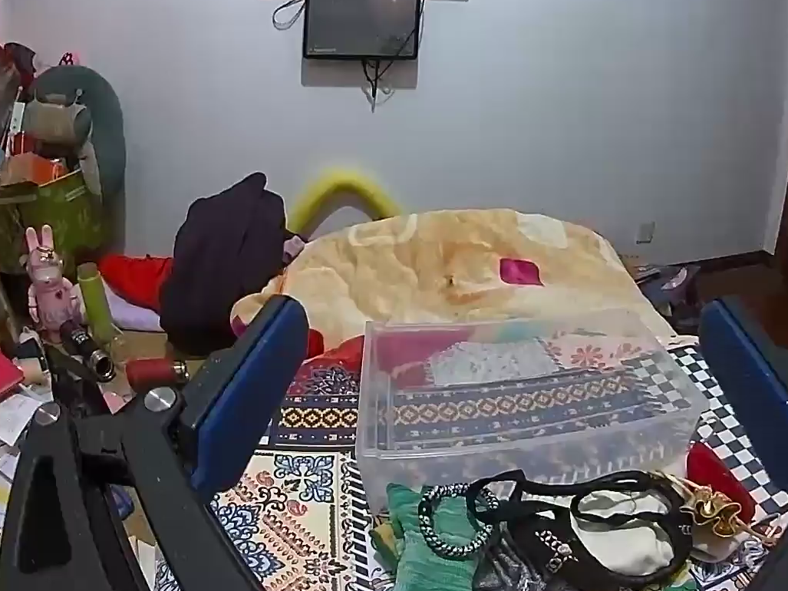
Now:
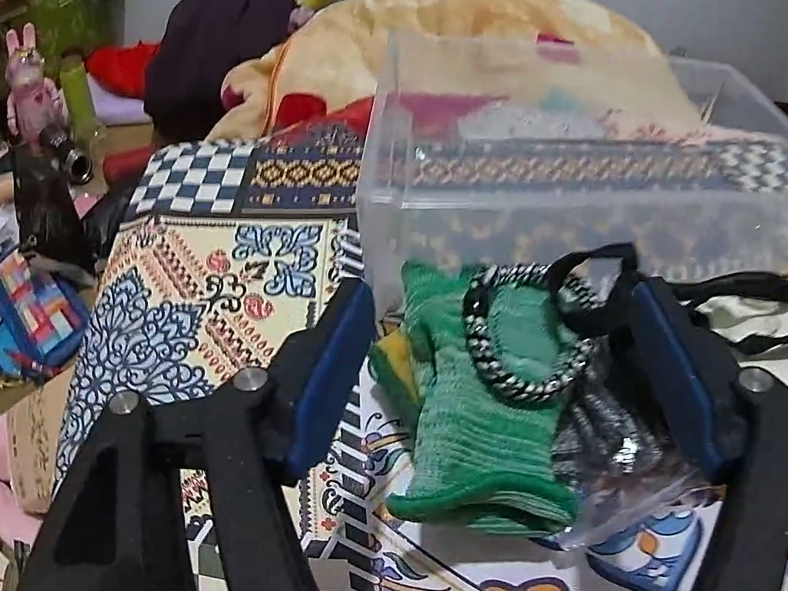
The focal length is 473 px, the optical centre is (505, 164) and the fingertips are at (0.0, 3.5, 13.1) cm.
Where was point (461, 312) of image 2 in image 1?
[417, 513]
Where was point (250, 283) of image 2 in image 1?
[289, 493]
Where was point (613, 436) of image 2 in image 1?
[515, 575]
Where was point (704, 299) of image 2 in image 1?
[588, 493]
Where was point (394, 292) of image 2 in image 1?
[383, 500]
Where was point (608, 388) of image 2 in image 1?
[512, 550]
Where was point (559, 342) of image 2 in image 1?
[476, 526]
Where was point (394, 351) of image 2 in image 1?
[384, 533]
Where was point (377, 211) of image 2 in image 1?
[368, 460]
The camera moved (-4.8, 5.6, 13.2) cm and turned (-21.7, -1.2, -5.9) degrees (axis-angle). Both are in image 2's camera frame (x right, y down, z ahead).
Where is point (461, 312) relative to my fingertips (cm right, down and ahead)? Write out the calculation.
In image 1: (417, 513)
Lens distortion: too large to triangulate
Depth ≈ 14.4 cm
Right of the camera ≈ -1.4 cm
Down from the camera ≈ 4.7 cm
From the fingertips = (right, down, depth) − fingertips = (-1.4, 4.7, 14.4) − (0.0, 3.5, 13.1) = (-1.4, 1.2, 1.3) cm
Between the fingers? maybe
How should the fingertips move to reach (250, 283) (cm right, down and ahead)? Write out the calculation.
In image 1: (289, 493)
Lens distortion: too large to triangulate
Depth ≈ 20.8 cm
Right of the camera ≈ -12.9 cm
Down from the camera ≈ 6.0 cm
From the fingertips = (right, down, depth) − fingertips = (-12.9, 6.0, 20.8) − (0.0, 3.5, 13.1) = (-12.9, 2.5, 7.7) cm
Between the fingers? no
